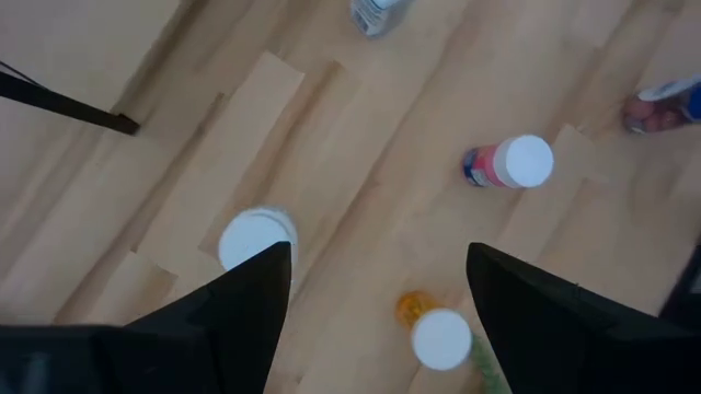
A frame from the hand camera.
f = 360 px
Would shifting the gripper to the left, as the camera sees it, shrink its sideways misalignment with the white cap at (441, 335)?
no
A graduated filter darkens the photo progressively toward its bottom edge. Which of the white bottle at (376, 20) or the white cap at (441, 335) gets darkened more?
the white cap
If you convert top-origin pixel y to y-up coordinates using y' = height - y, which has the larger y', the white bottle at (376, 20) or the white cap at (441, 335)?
the white bottle
